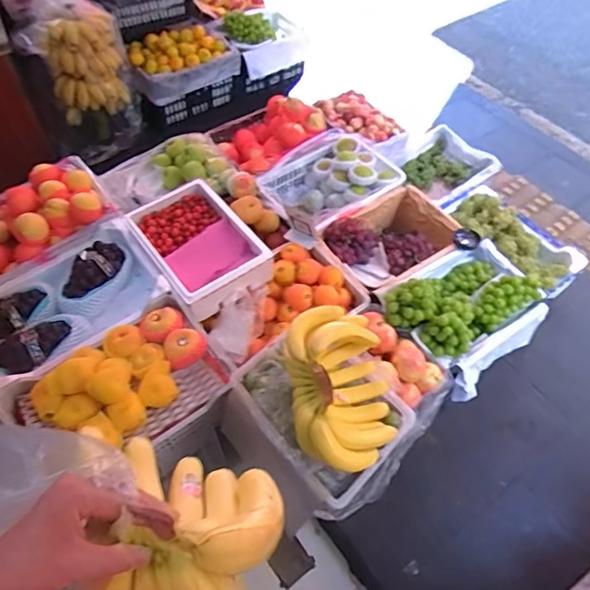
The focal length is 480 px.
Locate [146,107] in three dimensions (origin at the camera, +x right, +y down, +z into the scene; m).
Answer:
(-0.781, -0.986, 2.518)

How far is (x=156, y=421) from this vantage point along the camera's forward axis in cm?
120.1

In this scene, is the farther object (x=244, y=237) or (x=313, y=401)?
(x=244, y=237)

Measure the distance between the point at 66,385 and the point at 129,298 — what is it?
380 mm

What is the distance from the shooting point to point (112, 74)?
227.5 centimetres

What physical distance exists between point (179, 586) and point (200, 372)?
0.92 metres

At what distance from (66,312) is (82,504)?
3.773 ft

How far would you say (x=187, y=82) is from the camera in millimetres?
2529

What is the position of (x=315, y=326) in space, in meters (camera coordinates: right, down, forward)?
(0.047, 0.071, 1.081)

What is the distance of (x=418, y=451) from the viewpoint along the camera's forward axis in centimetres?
156.8

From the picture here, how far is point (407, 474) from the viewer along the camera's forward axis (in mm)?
1524

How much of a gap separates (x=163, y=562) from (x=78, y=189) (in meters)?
1.57

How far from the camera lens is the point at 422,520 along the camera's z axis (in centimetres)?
145.8

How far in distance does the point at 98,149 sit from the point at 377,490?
2.08 meters

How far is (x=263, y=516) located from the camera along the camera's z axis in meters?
0.42

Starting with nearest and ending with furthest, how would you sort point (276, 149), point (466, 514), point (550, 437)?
point (466, 514)
point (550, 437)
point (276, 149)

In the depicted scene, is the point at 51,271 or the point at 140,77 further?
the point at 140,77

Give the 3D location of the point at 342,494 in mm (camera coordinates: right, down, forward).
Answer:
(104, 436, 1046)

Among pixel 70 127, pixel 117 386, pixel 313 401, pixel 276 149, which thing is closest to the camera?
pixel 313 401

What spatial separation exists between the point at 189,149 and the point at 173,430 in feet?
3.64

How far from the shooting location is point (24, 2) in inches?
88.88

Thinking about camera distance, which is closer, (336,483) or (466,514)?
(336,483)

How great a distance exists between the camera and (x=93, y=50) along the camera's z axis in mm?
2153
